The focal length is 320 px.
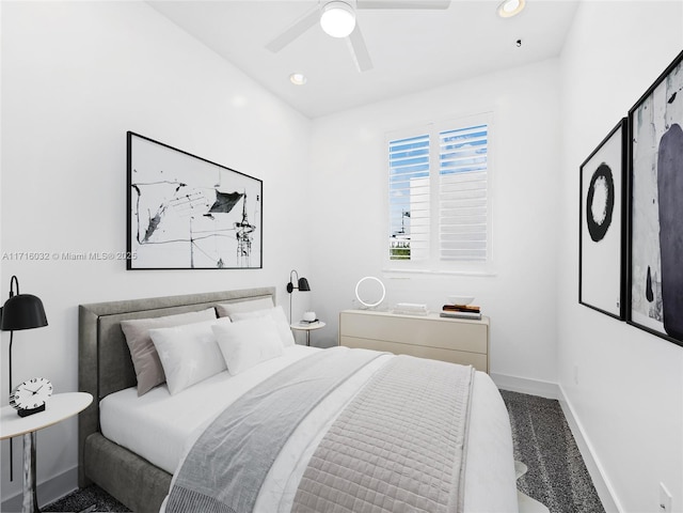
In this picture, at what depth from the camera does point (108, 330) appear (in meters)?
1.89

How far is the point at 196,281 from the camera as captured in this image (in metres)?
2.55

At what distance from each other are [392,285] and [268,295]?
4.48 ft

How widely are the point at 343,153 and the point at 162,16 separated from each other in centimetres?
210

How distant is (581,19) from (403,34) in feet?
4.00

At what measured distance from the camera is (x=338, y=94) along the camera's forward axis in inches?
139

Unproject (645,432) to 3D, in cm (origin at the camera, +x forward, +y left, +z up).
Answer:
(126, -119, -69)

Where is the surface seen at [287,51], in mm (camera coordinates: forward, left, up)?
(2775, 467, 1772)

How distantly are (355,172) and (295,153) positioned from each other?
755 millimetres

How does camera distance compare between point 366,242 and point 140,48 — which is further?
point 366,242

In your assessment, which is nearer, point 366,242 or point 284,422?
point 284,422

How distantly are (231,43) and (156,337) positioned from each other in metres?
2.38

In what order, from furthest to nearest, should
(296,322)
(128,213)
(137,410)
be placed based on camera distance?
1. (296,322)
2. (128,213)
3. (137,410)

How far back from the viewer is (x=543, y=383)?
2.94 m

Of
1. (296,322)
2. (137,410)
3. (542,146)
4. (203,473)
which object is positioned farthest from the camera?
(296,322)

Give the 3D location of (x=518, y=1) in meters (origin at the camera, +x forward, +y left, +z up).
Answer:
(2.24, -1.24, 1.78)

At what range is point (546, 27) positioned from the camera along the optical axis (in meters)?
2.51

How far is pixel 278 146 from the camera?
350 centimetres

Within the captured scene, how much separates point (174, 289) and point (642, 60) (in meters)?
2.89

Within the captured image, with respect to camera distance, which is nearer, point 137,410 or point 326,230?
point 137,410

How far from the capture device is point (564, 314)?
2.67 meters

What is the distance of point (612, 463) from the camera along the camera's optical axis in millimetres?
1595

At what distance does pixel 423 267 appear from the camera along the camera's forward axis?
11.4 ft
